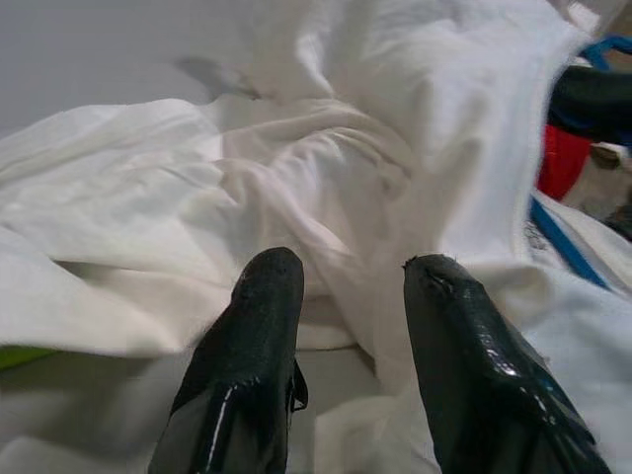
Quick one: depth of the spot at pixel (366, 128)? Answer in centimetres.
22.0cm.

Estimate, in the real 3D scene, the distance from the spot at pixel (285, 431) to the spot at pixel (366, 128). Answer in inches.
The distance is about 7.1in.

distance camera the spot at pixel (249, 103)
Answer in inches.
13.4in, roughly.

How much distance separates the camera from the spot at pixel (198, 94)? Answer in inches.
13.7in, roughly.

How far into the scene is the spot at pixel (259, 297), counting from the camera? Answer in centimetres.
Close to 7.4cm.

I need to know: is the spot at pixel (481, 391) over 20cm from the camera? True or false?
false

